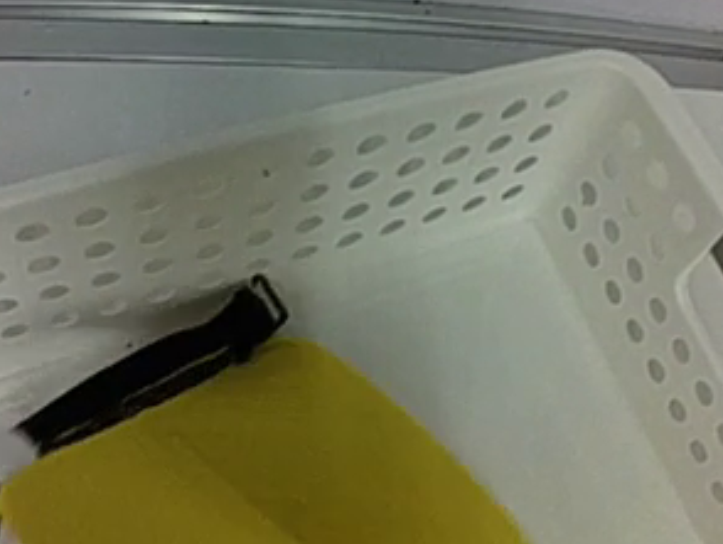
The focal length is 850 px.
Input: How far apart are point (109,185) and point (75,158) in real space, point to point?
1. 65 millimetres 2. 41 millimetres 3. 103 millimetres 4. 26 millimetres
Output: 3
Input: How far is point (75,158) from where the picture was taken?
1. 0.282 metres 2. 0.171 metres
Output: 1
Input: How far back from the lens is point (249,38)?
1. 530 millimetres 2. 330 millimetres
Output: 2
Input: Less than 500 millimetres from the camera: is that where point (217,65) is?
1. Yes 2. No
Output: 1
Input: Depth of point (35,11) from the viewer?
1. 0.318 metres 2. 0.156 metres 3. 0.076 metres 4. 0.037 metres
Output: 1
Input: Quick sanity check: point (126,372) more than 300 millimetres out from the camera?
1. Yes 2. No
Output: 2
